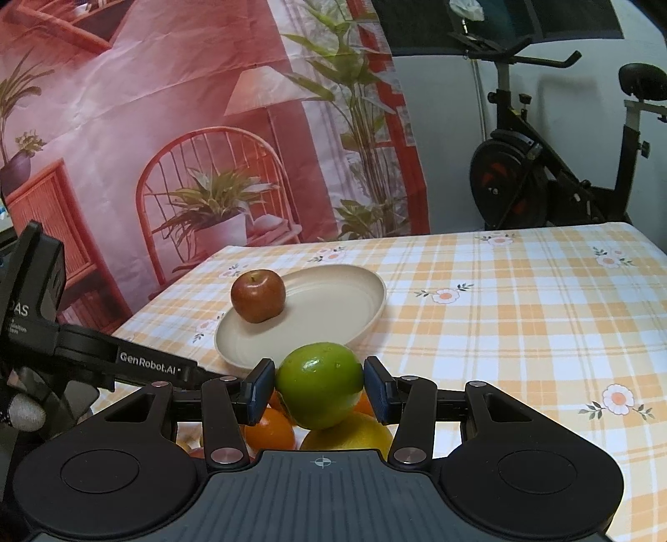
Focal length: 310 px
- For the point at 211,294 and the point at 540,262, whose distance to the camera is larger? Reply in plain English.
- The point at 211,294 lies farther out.
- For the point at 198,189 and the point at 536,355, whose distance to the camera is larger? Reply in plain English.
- The point at 198,189 lies farther out.
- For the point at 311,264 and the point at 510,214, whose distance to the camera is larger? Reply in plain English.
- The point at 510,214 lies farther out.
